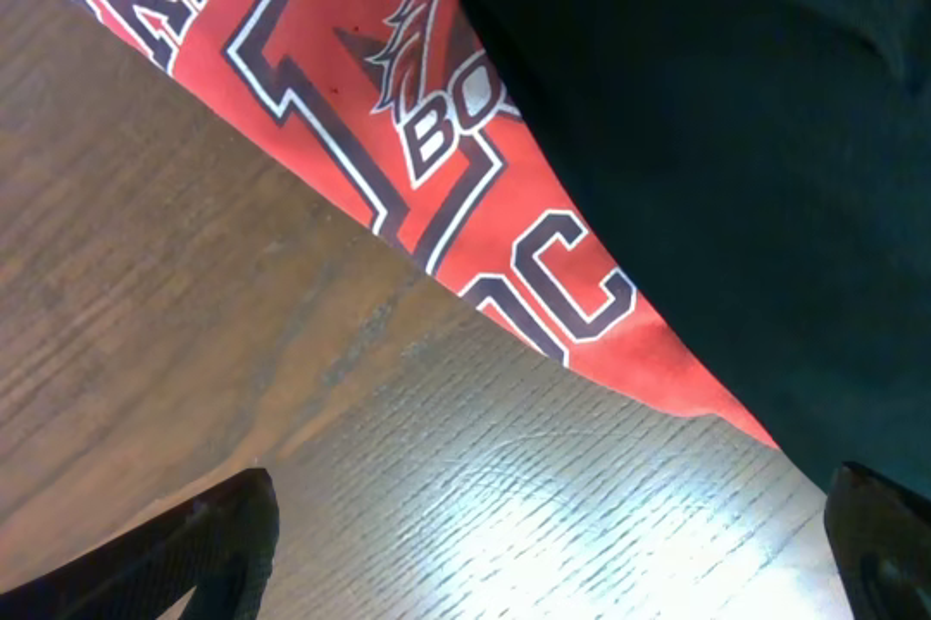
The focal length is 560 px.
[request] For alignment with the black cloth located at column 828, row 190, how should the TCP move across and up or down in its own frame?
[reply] 101 mm right / 26 mm up
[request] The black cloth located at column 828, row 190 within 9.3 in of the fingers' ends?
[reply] Yes
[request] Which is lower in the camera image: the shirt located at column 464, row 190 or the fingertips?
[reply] The fingertips
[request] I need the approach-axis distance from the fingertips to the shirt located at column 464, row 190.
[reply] Approx. 130 mm
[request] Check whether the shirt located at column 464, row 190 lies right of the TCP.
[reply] No
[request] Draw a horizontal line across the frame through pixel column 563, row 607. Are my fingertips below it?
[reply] No
